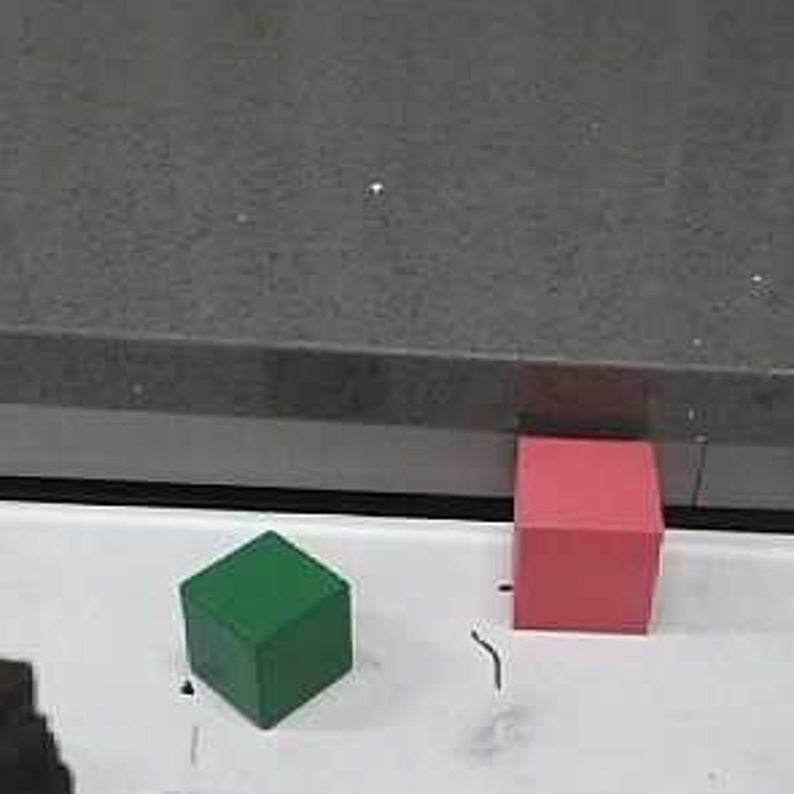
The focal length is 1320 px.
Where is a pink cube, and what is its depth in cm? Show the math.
Position in the image: (590, 526)
Endpoints: (589, 440), (589, 631)
Size in pixels = 631 - 440 = 191 px
Actual size: about 8.3 cm
Depth = focal length * actual size / size in pixels = 1320 * 8.3 / 191 = 57.4 cm
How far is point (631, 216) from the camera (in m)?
0.67
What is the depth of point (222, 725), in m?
0.52
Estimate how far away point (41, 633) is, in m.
0.56
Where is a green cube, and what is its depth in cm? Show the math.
Position in the image: (262, 612)
Endpoints: (199, 674), (335, 577)
Size in pixels = sqrt((335 - 199)^2 + (674 - 577)^2) = 167 px
Actual size: about 6.9 cm
Depth = focal length * actual size / size in pixels = 1320 * 6.9 / 167 = 54.5 cm
